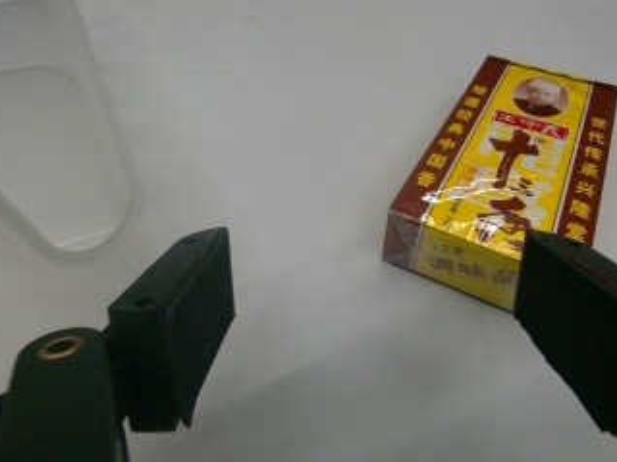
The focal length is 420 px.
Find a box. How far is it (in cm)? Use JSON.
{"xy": [506, 179], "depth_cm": 14.0}
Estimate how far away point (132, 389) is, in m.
0.066
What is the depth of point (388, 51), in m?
0.251
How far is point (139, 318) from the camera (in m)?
0.064
